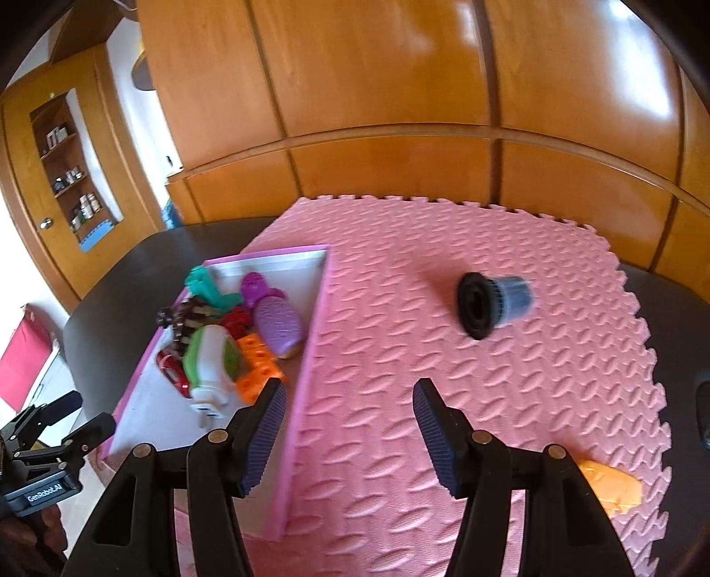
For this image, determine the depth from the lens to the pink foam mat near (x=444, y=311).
25.3 cm
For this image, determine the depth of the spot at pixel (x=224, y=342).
20.7 cm
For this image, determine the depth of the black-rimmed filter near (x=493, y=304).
19.1 cm
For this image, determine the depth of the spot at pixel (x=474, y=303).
21.8 cm
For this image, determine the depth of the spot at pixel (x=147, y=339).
33.0 cm
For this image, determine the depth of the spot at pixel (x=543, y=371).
18.7 cm
